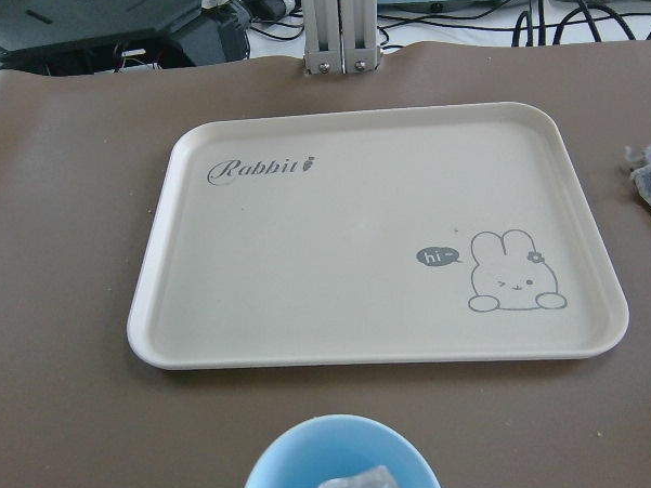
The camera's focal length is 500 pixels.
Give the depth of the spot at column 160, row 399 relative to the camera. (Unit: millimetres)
~301 mm.
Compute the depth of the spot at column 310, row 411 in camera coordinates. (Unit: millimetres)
~289 mm.
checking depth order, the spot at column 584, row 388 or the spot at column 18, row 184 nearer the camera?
The spot at column 584, row 388.
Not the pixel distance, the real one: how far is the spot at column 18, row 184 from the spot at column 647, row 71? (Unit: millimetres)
~550 mm.
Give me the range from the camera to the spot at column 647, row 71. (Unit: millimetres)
~437 mm.
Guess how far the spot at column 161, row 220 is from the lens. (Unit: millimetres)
~375 mm.
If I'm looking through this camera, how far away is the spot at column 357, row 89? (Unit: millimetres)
~455 mm.
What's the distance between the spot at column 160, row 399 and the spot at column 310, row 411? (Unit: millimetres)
~91 mm.
